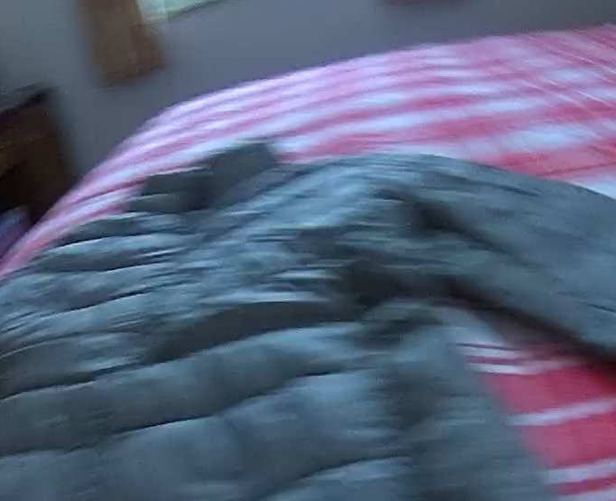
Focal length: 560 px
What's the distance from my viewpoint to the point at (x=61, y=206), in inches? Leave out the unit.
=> 36.8
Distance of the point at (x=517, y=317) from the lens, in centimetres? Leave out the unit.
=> 30.1
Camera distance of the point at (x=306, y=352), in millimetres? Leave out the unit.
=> 293
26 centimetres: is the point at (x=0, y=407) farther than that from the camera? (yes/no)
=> Yes.
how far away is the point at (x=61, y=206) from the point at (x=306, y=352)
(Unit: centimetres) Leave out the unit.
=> 79.3
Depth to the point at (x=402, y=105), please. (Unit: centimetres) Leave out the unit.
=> 84.5
